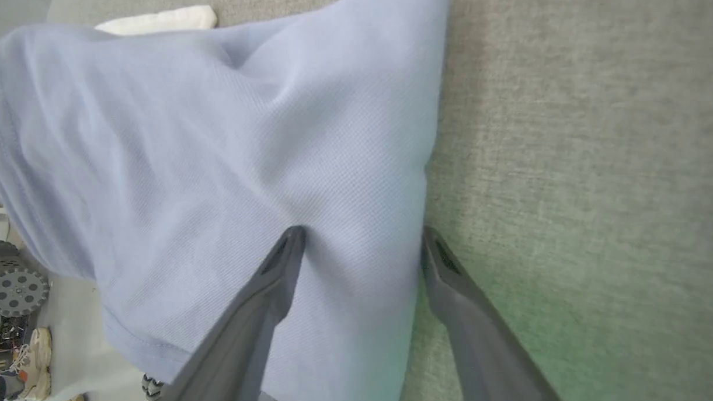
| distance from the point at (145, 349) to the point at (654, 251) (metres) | 0.250 |
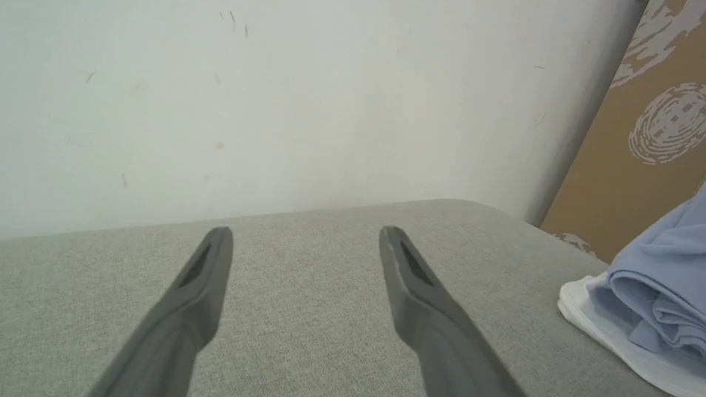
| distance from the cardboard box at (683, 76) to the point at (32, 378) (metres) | 1.080 |
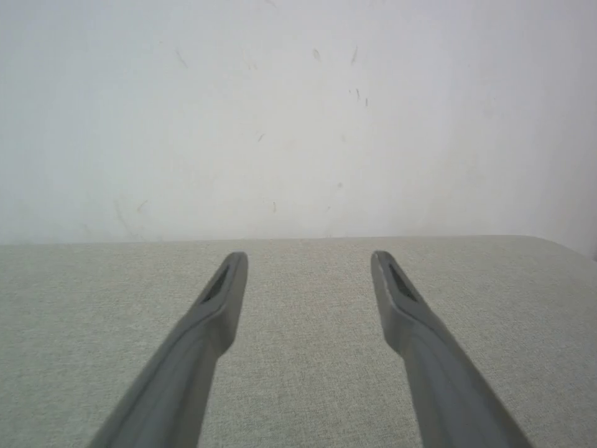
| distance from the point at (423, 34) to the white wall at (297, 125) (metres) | 0.266 |
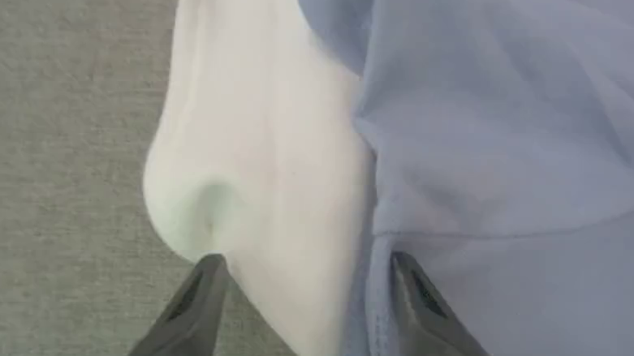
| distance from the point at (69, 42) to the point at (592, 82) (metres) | 0.181 |
